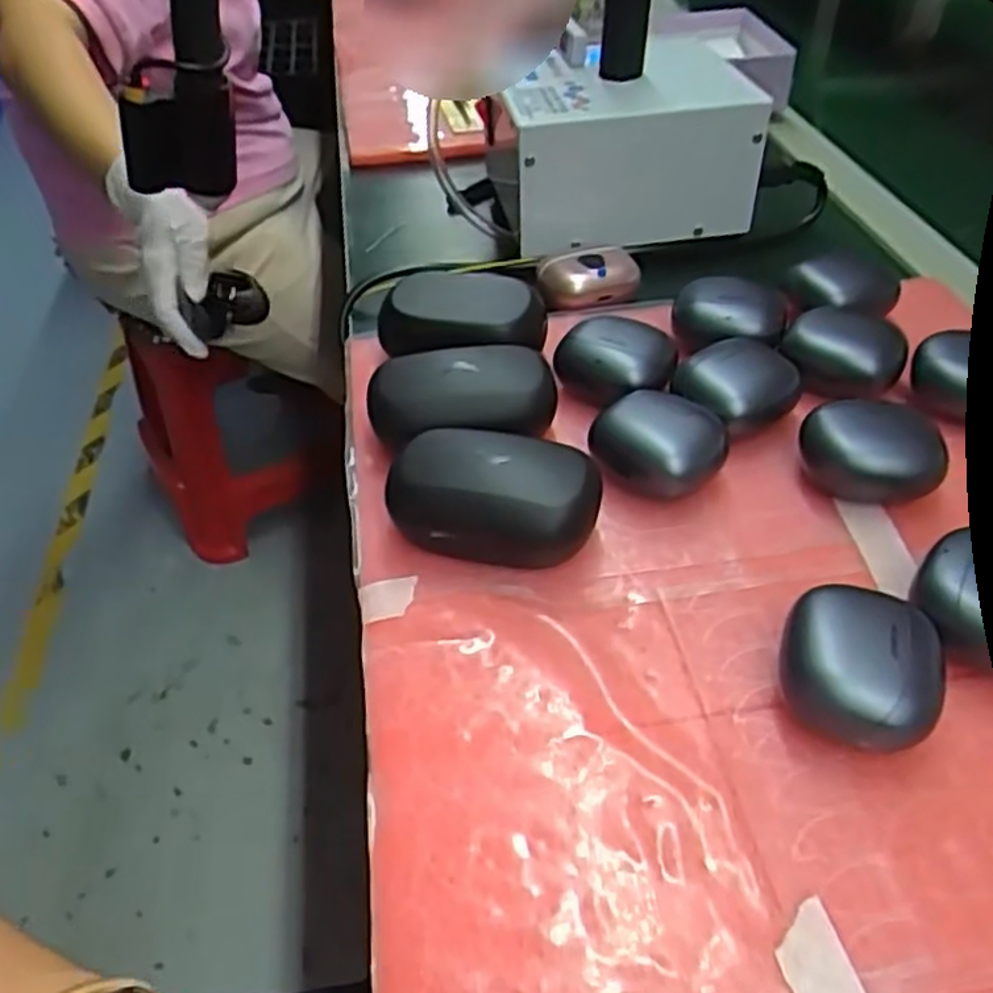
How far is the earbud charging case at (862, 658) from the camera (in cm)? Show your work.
Endpoints: (779, 668), (945, 668)
Actual size ~ 5.7 cm
Apparent size = 945 - 779 = 166 px
Focal length ~ 840 px
Distance = focal length * actual size / apparent size = 840 * 5.7 / 166 = 28.8 cm
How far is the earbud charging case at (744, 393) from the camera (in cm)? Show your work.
Endpoints: (697, 351), (783, 416)
Actual size ~ 5.2 cm
Apparent size = sqrt((783 - 697)**2 + (416 - 351)**2) = 108 px
Distance = focal length * actual size / apparent size = 840 * 5.2 / 108 = 40.4 cm
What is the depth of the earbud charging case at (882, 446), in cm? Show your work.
Endpoints: (799, 450), (947, 450)
Actual size ~ 6.6 cm
Apparent size = 947 - 799 = 148 px
Distance = focal length * actual size / apparent size = 840 * 6.6 / 148 = 37.5 cm
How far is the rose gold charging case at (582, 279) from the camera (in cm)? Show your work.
Endpoints: (537, 285), (640, 270)
Actual size ~ 6.1 cm
Apparent size = sqrt((640 - 537)**2 + (285 - 270)**2) = 104 px
Distance = focal length * actual size / apparent size = 840 * 6.1 / 104 = 49.3 cm
